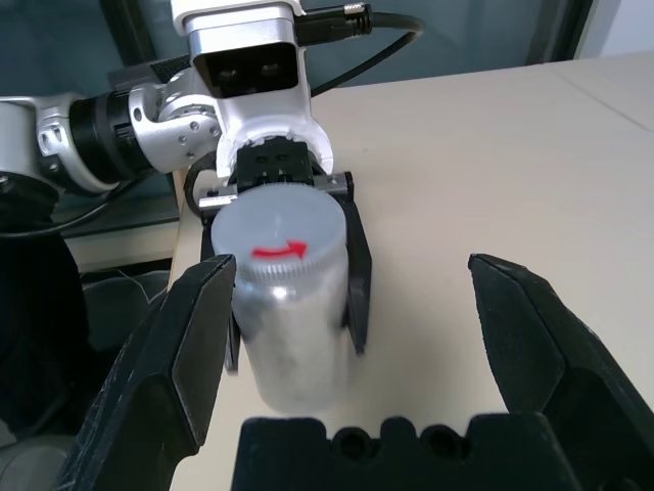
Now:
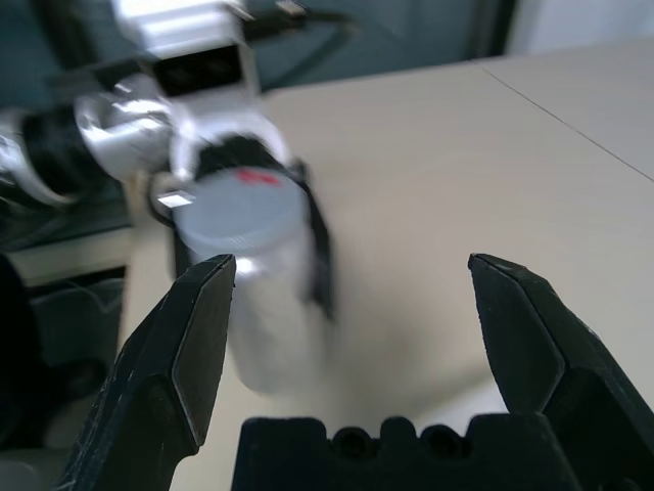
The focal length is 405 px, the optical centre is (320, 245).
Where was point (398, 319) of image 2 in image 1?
[445, 338]
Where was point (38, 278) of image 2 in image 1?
[90, 265]
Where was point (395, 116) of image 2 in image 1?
[453, 120]
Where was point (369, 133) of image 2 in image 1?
[423, 137]
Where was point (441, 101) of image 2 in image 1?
[504, 106]
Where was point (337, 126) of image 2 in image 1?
[390, 128]
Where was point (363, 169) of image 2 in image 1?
[415, 174]
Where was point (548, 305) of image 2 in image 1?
on the gripper
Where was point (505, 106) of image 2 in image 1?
[575, 113]
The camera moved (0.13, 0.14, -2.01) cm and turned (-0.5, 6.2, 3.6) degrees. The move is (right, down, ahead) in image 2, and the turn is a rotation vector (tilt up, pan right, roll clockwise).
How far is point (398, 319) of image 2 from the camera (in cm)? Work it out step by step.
In image 1: (445, 338)
Lens distortion: small
Without the rotation = (445, 338) rotated by (0.5, -6.2, -3.6) degrees = (403, 325)
Disparity in y = 325 - 319 = 6 px, too small to triangulate
Depth ≈ 33.2 cm
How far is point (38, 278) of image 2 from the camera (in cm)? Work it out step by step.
In image 1: (90, 265)
Lens distortion: small
Without the rotation = (90, 265) rotated by (0.5, -6.2, -3.6) degrees = (30, 280)
Disparity in x = 30 - 38 = -8 px, too small to triangulate
Depth ≈ 100.6 cm
